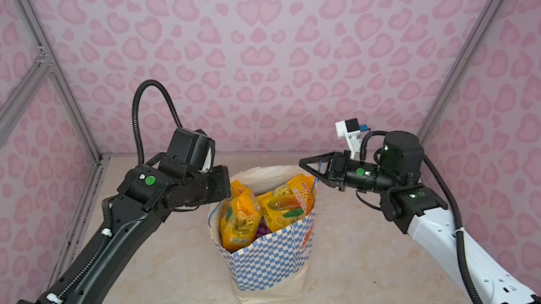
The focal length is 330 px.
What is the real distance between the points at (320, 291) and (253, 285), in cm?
23.9
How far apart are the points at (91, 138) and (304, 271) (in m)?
0.854
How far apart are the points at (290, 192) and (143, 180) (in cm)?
46.4
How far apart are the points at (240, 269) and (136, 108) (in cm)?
40.6
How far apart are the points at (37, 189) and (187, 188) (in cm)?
63.7
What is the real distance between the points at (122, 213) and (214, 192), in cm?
21.3
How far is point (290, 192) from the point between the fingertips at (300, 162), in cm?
15.6
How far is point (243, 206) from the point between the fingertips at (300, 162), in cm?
16.0
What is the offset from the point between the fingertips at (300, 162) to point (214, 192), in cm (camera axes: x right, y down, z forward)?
-17.9, 6.1, -7.9
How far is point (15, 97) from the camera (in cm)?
80.9
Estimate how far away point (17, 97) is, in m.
0.809
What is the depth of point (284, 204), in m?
0.842
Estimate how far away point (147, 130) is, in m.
1.175
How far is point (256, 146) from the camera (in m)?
1.245
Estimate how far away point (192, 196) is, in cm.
57.5
